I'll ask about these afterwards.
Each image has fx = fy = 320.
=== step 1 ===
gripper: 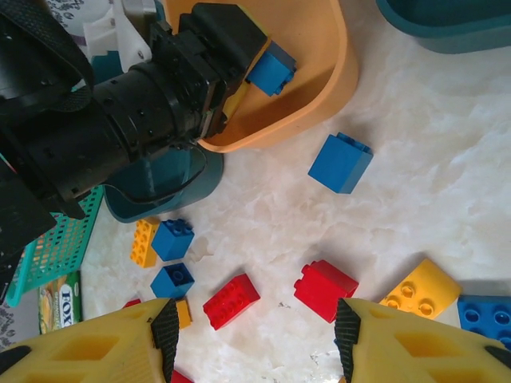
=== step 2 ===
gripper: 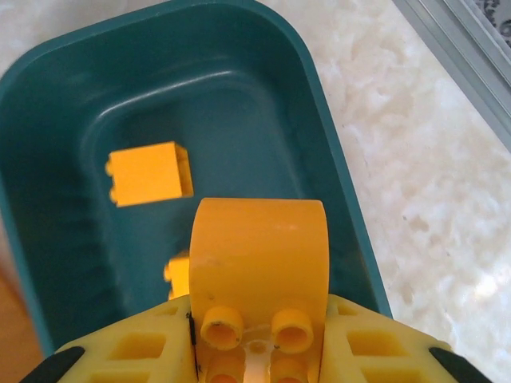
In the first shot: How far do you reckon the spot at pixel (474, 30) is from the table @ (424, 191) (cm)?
Somewhere around 11.4 cm.
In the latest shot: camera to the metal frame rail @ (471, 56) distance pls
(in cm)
That's 23.7 cm.
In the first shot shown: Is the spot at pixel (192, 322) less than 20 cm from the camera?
no
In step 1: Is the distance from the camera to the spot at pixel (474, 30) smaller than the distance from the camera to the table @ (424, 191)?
yes
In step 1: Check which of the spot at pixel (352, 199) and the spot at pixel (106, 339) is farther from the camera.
I'd go with the spot at pixel (352, 199).
